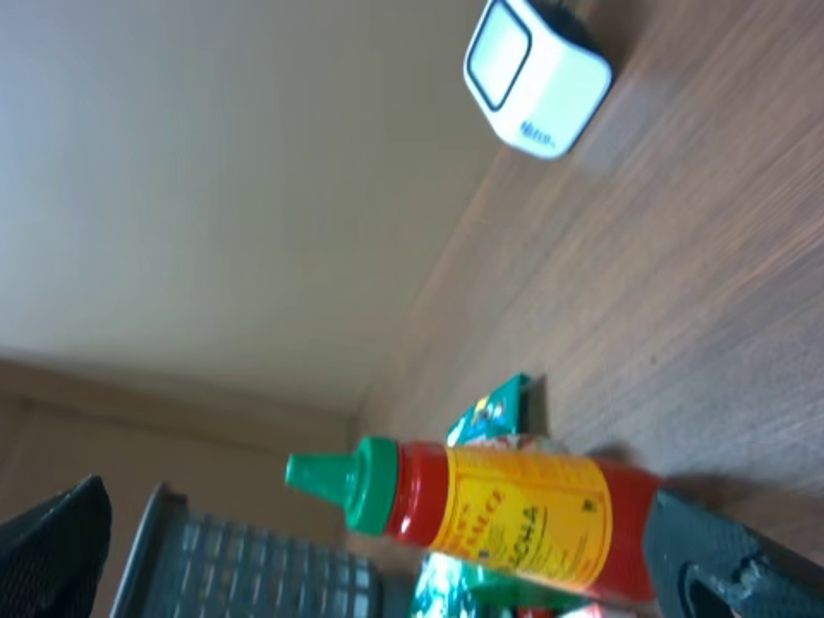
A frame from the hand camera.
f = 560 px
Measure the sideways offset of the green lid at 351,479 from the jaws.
1.2 centimetres left
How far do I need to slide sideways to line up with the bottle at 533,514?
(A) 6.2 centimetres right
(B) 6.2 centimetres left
A
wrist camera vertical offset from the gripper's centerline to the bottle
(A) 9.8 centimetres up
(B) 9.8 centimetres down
B
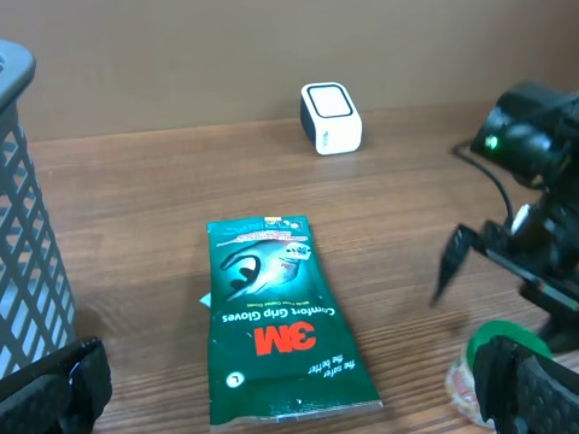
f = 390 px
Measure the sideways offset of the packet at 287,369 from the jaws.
0.9 centimetres left
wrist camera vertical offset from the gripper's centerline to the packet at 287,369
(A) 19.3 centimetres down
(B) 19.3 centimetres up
A
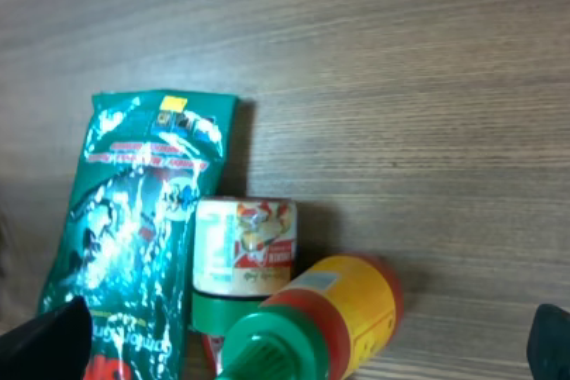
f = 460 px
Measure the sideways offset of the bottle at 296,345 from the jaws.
0.5 centimetres left
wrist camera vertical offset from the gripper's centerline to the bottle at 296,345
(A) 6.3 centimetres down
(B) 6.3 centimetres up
A
